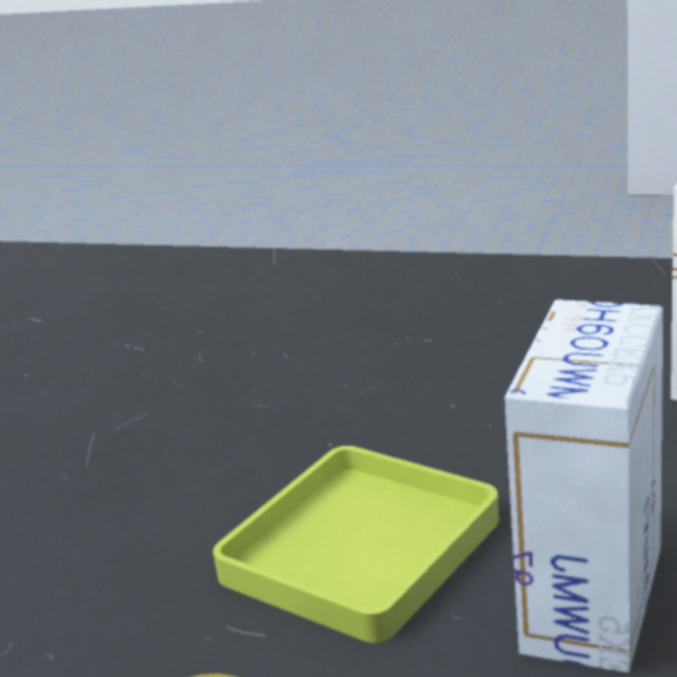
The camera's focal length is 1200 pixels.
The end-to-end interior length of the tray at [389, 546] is 6.7cm.
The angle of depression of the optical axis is 26 degrees.
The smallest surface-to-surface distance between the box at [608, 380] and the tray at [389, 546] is 2.1cm.
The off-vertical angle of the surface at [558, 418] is 0 degrees.
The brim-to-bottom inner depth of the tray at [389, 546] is 0.8cm.
